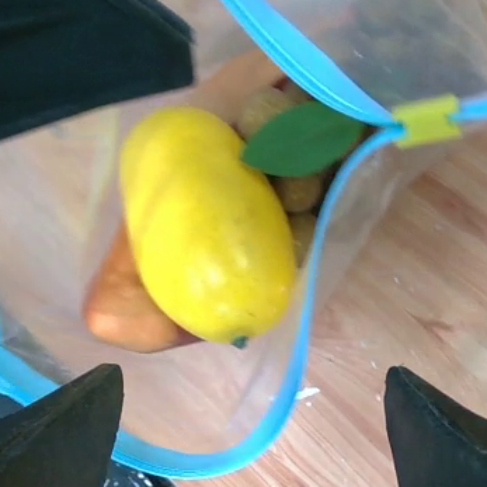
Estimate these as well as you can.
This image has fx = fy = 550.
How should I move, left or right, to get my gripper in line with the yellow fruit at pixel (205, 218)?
left
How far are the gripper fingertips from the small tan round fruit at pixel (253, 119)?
120 millimeters
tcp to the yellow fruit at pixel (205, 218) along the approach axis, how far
71 millimeters
